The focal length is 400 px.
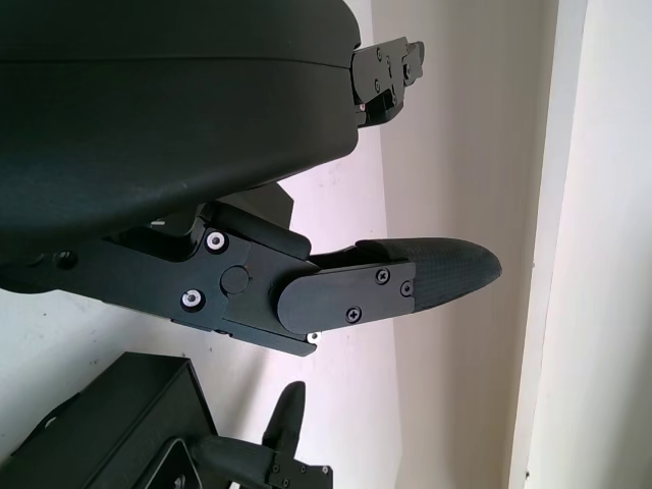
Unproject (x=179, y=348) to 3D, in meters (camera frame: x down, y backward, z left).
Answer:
(0.060, -0.220, 0.080)

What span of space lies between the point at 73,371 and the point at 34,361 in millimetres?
18

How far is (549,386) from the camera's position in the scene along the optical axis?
21.91 inches

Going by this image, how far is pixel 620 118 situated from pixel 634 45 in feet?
0.229

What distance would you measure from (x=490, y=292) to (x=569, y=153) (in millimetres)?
200

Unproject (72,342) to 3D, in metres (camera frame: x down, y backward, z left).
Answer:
(0.043, -0.167, 0.107)

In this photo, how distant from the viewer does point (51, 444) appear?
14.5 cm

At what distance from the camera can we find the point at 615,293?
486 mm

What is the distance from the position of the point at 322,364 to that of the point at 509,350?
31.4 centimetres

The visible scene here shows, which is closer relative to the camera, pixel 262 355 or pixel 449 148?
pixel 262 355

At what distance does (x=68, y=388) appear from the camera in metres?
0.166

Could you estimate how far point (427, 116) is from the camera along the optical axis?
47.2 cm

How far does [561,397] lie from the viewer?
21.98 inches

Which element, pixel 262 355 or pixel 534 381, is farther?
pixel 534 381

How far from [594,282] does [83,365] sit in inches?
21.21

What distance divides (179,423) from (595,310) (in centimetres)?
52.1

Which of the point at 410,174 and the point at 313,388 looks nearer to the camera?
the point at 313,388

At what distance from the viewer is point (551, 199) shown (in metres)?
0.436

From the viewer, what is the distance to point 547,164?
425 millimetres

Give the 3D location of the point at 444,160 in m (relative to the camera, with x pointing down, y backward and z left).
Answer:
(-0.098, -0.484, -0.145)

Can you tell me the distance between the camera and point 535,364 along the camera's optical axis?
50.6 centimetres
